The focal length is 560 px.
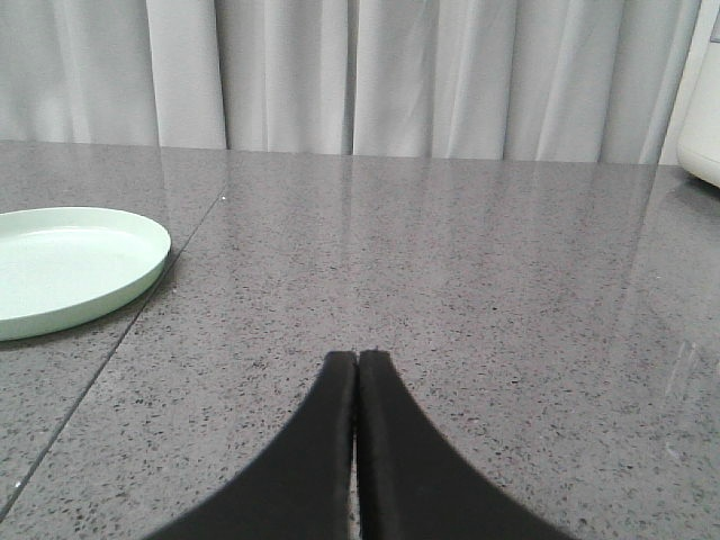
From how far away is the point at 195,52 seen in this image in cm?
69.9

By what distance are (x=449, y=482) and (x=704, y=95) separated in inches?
30.36

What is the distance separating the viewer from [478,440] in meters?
0.268

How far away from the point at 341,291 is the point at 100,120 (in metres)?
0.511

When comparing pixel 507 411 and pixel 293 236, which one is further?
pixel 293 236

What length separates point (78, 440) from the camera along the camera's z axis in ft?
0.823

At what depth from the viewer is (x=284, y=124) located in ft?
2.450

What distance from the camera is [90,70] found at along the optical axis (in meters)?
0.712

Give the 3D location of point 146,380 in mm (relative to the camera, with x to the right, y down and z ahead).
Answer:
(-110, 71, 294)

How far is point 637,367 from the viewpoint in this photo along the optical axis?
0.332 metres

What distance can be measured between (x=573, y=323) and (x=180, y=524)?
356 mm

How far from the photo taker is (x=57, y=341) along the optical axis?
325mm

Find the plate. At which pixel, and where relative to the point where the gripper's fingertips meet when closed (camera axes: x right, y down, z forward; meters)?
(62, 271), offset (-0.209, -0.011, 0.279)

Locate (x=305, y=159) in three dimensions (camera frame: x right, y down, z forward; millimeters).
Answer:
(-66, -113, 723)

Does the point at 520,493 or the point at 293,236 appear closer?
the point at 520,493

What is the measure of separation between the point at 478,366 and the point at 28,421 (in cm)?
23.3

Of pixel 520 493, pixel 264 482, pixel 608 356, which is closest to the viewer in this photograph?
pixel 264 482

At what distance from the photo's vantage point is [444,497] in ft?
0.217
